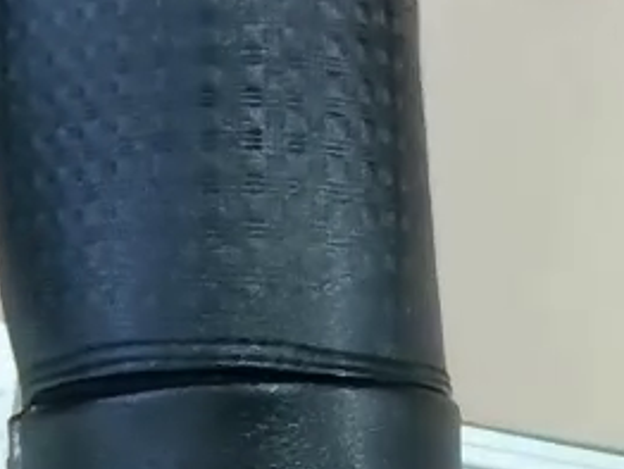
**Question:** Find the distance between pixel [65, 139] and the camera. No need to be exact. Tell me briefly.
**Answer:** I'd say 11cm.

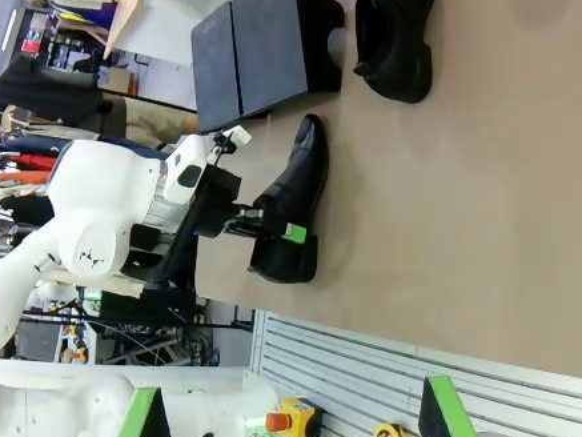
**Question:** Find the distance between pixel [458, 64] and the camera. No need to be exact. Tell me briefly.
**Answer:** I'd say 55cm.

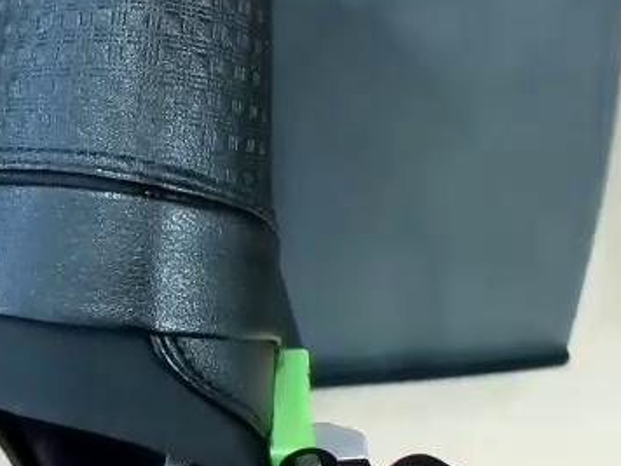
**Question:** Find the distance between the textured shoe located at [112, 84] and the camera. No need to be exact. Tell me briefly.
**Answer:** I'd say 9cm.

